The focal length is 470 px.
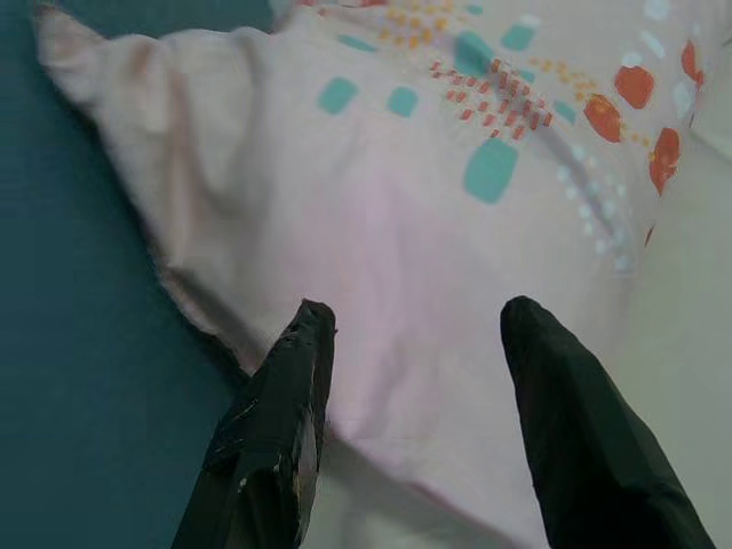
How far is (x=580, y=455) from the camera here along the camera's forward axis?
0.226 ft

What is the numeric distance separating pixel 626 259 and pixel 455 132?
11.2 centimetres

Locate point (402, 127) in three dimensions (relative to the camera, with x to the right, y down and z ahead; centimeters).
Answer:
(1.5, -7.5, 23.8)

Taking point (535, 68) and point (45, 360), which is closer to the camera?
point (45, 360)

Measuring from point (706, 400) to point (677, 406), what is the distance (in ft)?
0.051

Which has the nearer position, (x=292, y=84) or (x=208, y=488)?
(x=208, y=488)

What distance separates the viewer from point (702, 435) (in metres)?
0.255

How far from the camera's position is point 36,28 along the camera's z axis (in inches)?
9.85

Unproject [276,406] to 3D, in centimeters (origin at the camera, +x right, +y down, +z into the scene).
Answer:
(-1.5, 2.0, 7.2)

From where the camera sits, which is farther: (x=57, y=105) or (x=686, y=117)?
(x=686, y=117)

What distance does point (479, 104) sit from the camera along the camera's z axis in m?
0.247

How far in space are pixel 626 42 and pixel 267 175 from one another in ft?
0.803

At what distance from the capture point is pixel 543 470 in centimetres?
7.9

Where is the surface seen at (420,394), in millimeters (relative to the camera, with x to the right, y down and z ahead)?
(22, 55, 216)

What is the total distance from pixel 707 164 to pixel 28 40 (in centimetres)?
47.7

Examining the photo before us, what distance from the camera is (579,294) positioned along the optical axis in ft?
0.761

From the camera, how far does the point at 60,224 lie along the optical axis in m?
0.234

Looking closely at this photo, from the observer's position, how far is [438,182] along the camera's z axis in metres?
0.229

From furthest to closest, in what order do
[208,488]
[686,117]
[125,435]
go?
1. [686,117]
2. [125,435]
3. [208,488]

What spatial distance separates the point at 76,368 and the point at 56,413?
0.023 metres

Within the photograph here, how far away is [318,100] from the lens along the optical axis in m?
0.245

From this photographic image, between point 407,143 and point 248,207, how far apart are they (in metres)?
0.089

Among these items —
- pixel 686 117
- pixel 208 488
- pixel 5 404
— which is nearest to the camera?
pixel 208 488
